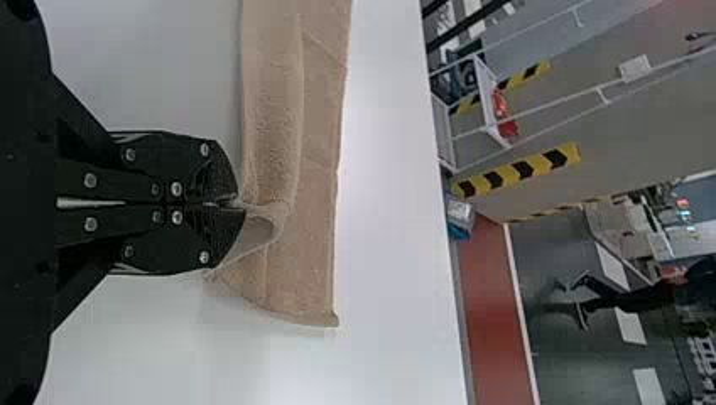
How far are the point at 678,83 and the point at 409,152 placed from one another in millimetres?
1880

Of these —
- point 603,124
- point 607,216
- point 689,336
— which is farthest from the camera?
point 689,336

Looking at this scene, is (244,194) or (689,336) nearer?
(244,194)

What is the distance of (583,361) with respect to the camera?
141.73 inches

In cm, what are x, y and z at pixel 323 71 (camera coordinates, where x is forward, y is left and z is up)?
(51.5, 5.6, 18.2)

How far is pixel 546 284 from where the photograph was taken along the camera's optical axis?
11.404ft

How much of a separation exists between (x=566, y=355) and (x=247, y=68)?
3843mm

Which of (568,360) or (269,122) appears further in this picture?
(568,360)

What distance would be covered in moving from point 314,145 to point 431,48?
2.159 m

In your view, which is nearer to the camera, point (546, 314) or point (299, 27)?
point (299, 27)

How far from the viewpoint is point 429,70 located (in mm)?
2835

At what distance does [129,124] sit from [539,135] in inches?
84.48

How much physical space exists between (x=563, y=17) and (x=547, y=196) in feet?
3.668

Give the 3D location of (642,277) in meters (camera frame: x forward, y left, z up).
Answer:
(8.755, -6.729, -1.851)

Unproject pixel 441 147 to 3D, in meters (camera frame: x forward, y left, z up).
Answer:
(2.423, -0.516, 0.352)

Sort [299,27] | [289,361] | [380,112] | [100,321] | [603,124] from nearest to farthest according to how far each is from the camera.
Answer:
[100,321], [289,361], [299,27], [380,112], [603,124]

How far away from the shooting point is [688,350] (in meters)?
10.020

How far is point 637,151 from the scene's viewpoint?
1966mm

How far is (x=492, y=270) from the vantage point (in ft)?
8.770

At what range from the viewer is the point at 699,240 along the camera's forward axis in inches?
428.46

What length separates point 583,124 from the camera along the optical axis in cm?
199.4

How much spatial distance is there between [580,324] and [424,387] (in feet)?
13.725

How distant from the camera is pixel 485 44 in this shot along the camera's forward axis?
2.613 m
